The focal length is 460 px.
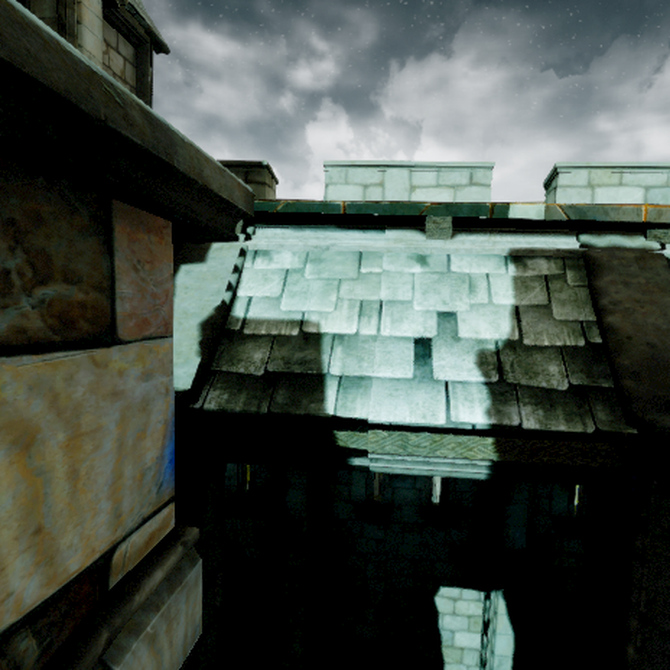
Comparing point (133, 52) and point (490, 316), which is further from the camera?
point (133, 52)

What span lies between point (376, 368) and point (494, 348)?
36.2 inches

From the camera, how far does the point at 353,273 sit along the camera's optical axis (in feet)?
13.3

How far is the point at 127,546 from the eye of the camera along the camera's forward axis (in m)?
1.89

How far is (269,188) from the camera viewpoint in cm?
764

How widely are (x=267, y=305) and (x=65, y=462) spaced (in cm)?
251

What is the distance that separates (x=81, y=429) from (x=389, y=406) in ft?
6.57

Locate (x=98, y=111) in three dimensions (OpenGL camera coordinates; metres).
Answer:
(-0.70, 0.66, -1.47)

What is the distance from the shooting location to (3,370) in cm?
132

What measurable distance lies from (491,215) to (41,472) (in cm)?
376

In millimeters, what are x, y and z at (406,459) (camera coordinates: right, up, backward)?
(527, -913, -3288)

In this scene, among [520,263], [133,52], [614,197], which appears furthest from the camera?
[133,52]

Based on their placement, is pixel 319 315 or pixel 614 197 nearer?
pixel 319 315

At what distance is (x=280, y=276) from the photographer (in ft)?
13.5

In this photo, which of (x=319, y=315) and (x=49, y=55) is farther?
(x=319, y=315)

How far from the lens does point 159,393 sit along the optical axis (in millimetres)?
2121

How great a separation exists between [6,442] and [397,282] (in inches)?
121

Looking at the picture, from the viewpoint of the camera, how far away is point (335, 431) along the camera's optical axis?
3.21 meters

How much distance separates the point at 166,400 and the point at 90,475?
1.83 feet

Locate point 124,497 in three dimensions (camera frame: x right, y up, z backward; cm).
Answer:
(-84, -65, -187)

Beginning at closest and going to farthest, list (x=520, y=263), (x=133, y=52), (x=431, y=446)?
1. (x=431, y=446)
2. (x=520, y=263)
3. (x=133, y=52)

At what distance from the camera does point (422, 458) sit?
126 inches

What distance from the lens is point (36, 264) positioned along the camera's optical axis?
4.72 feet
